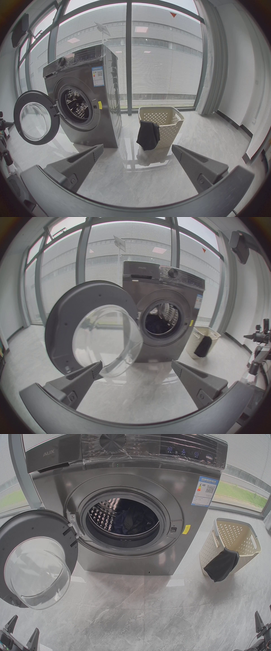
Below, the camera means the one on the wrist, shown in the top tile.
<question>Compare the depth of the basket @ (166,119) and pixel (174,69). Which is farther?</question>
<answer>pixel (174,69)</answer>
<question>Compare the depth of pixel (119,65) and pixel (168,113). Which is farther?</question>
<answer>pixel (119,65)</answer>
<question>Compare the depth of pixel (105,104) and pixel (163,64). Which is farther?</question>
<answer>pixel (163,64)</answer>
